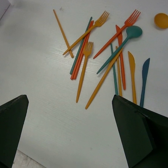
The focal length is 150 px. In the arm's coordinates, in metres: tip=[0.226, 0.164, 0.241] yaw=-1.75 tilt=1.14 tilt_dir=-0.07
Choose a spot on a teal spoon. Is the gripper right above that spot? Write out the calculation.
Teal spoon: pixel (132, 31)
Going straight down, the gripper lands at: (92, 110)
Gap right in the picture ≈ 0.116 m
Gap up in the picture ≈ 0.204 m
Picture right, in the arm's axes = (cos(yaw), sin(yaw)) = (cos(-1.75), sin(-1.75)) = (-0.178, -0.984)
Picture up, in the arm's axes = (-sin(yaw), cos(yaw)) = (0.984, -0.178)
Move = gap right × picture right + gap up × picture up = 0.116 × (-0.178, -0.984) + 0.204 × (0.984, -0.178) = (0.180, -0.150) m
Target = tip + move = (0.226, 0.164) + (0.180, -0.150) = (0.406, 0.014) m
Distance to move = √(0.180² + (-0.150)²) = 0.234 m
Lined up (within 0.02 m)? 0.234 ≥ 0.02, so no
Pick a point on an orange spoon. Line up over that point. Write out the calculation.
Orange spoon: pixel (164, 21)
Going straight down, the gripper lands at: (92, 110)
Gap right in the picture ≈ 0.197 m
Gap up in the picture ≈ 0.225 m
Picture right, in the arm's axes = (cos(yaw), sin(yaw)) = (cos(-1.75), sin(-1.75)) = (-0.178, -0.984)
Picture up, in the arm's axes = (-sin(yaw), cos(yaw)) = (0.984, -0.178)
Move = gap right × picture right + gap up × picture up = 0.197 × (-0.178, -0.984) + 0.225 × (0.984, -0.178) = (0.186, -0.234) m
Target = tip + move = (0.226, 0.164) + (0.186, -0.234) = (0.412, -0.070) m
Distance to move = √(0.186² + (-0.234)²) = 0.299 m
Lined up before moving (within 0.02 m)? 0.299 ≥ 0.02, so no
